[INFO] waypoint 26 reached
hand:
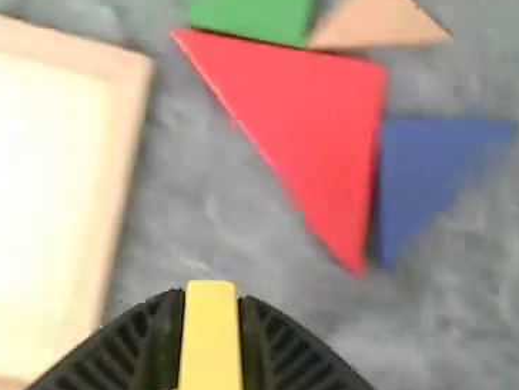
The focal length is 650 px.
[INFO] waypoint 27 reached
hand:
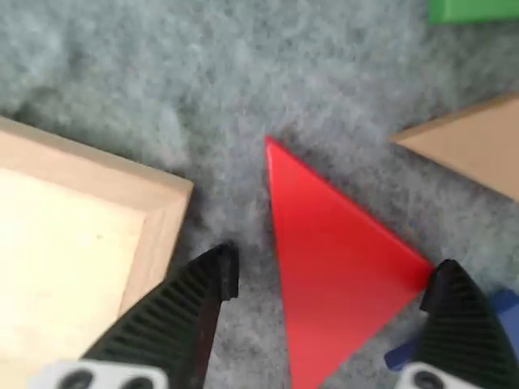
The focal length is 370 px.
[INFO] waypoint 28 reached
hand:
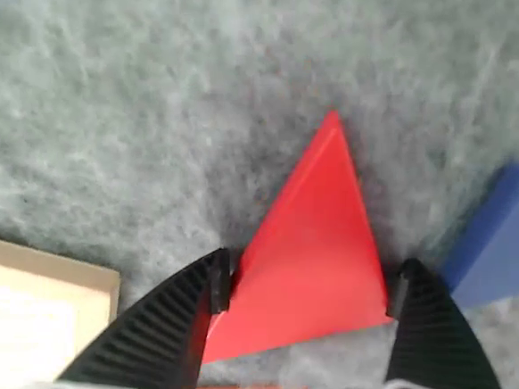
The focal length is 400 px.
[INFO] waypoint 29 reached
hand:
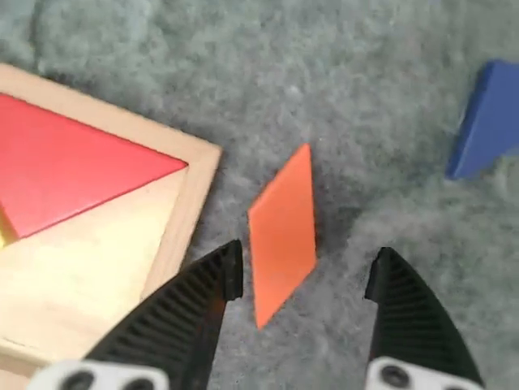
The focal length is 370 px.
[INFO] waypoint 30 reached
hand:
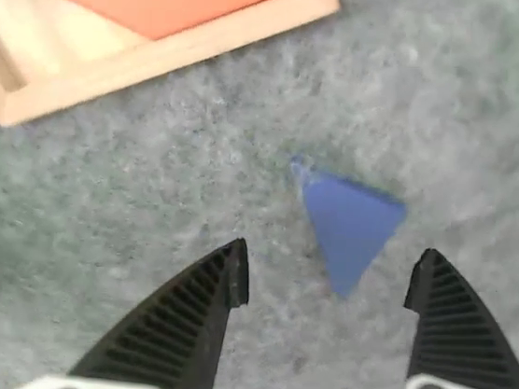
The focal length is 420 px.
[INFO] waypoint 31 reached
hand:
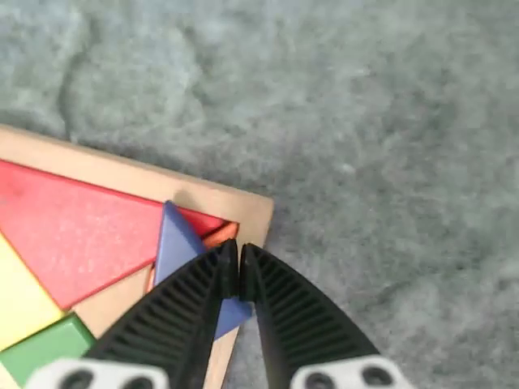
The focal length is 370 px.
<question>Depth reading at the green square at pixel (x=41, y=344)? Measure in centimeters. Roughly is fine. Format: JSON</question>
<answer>{"answer_cm": 14}</answer>
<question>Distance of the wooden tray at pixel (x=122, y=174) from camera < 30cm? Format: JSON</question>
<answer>{"answer": true}</answer>
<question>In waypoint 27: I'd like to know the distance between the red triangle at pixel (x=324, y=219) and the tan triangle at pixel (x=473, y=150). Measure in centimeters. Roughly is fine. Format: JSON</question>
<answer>{"answer_cm": 4}</answer>
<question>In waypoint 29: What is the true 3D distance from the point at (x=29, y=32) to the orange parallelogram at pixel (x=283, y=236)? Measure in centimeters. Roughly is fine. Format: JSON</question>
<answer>{"answer_cm": 12}</answer>
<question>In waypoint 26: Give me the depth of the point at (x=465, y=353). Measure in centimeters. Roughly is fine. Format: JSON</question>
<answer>{"answer_cm": 23}</answer>
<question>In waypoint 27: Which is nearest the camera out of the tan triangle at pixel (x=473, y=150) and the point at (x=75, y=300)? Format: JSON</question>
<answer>{"answer": "tan triangle at pixel (x=473, y=150)"}</answer>
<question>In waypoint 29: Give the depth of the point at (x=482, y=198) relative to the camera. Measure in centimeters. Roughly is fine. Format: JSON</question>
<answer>{"answer_cm": 15}</answer>
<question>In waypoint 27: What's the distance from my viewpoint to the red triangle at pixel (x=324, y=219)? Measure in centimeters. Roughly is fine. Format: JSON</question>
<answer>{"answer_cm": 10}</answer>
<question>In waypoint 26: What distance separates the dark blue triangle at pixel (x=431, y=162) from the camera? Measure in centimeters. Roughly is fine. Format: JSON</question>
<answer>{"answer_cm": 21}</answer>
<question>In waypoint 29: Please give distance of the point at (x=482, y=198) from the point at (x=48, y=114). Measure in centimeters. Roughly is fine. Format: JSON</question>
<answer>{"answer_cm": 17}</answer>
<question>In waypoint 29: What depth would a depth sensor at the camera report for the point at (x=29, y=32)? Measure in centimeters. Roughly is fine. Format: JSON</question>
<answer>{"answer_cm": 14}</answer>
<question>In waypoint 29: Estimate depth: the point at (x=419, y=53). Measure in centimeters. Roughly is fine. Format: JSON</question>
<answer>{"answer_cm": 14}</answer>
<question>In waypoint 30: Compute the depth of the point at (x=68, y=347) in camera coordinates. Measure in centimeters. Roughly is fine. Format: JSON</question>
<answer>{"answer_cm": 21}</answer>
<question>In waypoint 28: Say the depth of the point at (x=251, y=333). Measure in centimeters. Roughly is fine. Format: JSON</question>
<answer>{"answer_cm": 13}</answer>
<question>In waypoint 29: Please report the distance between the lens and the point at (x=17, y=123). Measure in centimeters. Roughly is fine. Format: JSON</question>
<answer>{"answer_cm": 13}</answer>
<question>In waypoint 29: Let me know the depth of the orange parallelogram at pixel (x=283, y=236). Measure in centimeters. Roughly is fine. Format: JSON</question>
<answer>{"answer_cm": 14}</answer>
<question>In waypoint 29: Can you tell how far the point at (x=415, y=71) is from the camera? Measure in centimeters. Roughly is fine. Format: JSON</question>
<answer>{"answer_cm": 14}</answer>
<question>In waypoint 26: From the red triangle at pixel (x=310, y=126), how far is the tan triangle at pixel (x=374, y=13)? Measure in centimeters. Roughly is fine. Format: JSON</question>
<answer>{"answer_cm": 4}</answer>
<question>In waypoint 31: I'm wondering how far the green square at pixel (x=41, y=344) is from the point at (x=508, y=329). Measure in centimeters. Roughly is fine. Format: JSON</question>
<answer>{"answer_cm": 18}</answer>
